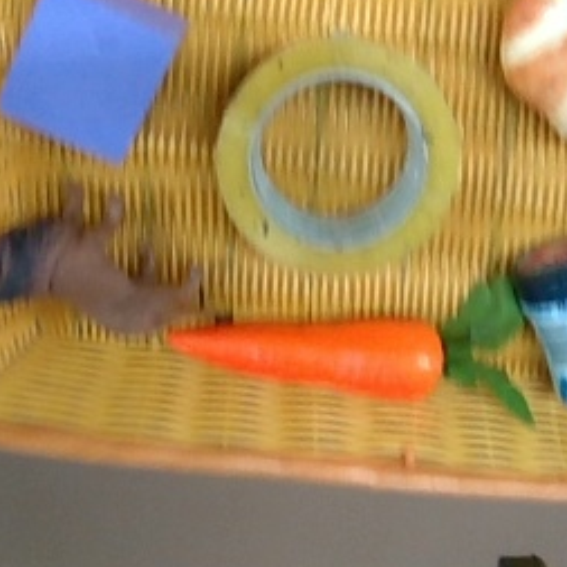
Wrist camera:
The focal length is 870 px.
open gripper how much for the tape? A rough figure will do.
about 4 inches
